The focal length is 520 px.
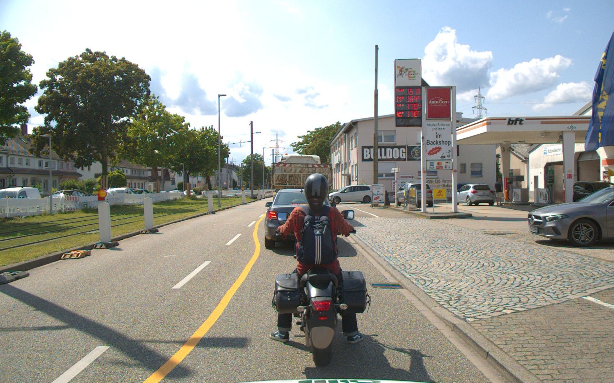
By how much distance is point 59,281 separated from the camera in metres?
9.07

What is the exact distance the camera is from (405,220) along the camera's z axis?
21.9 m

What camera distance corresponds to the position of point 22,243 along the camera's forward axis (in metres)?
15.7

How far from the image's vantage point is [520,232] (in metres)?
15.7

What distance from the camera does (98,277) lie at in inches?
369

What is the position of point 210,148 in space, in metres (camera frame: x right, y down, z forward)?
(-15.22, -5.74, 77.44)

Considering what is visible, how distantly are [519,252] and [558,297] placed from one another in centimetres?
434

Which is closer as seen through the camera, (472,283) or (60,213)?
(472,283)

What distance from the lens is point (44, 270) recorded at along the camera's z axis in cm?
1046

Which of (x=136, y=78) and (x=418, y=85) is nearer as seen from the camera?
(x=418, y=85)

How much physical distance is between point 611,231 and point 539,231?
1531 mm

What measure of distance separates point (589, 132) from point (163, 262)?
44.8 feet

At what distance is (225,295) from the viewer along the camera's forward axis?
742cm

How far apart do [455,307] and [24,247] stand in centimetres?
1272

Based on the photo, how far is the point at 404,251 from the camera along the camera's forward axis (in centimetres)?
1201

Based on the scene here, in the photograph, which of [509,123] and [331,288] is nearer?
[331,288]

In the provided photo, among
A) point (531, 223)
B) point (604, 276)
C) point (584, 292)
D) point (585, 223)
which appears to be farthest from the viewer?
point (531, 223)

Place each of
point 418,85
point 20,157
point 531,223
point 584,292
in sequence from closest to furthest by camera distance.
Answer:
1. point 584,292
2. point 531,223
3. point 418,85
4. point 20,157

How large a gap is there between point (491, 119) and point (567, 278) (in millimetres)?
22087

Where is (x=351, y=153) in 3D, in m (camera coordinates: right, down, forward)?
(4.25, -3.60, 55.33)

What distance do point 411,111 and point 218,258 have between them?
16.7 m

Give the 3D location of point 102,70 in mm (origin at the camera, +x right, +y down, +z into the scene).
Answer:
(-15967, -8582, 39419)

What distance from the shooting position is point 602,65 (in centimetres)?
1636
